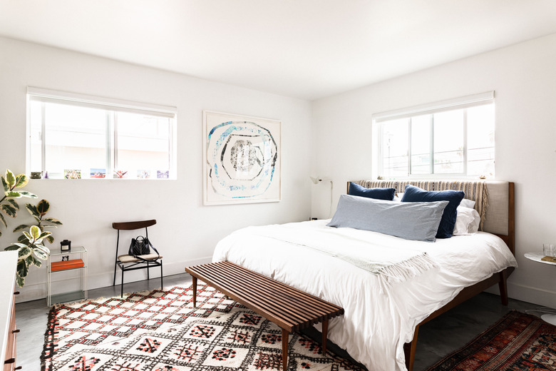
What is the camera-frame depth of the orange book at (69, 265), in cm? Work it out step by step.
Opposite edges: (50, 267), (84, 263)
Real span across the view: about 34.4 cm
Span in pixels = sqrt((84 - 50)^2 + (267 - 263)^2) = 34 px
Focal length: about 310 px
Depth = focal length * real span / span in pixels = 310 * 34.4 / 34 = 313.6 cm
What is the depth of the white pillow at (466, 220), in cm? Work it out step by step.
Opposite edges: (461, 205), (461, 235)
Real span across the view: about 31.1 cm
Span in pixels = 235 - 205 = 30 px
Depth = focal length * real span / span in pixels = 310 * 31.1 / 30 = 321.4 cm
